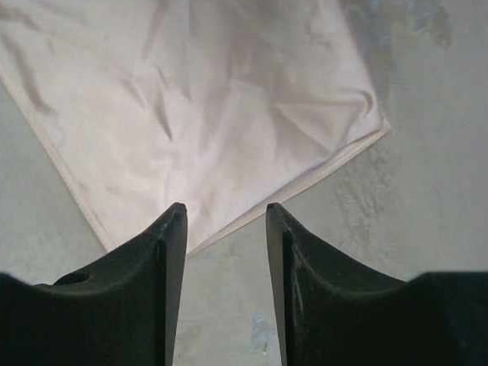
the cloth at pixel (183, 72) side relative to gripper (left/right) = left
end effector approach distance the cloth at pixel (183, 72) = 0.149 metres
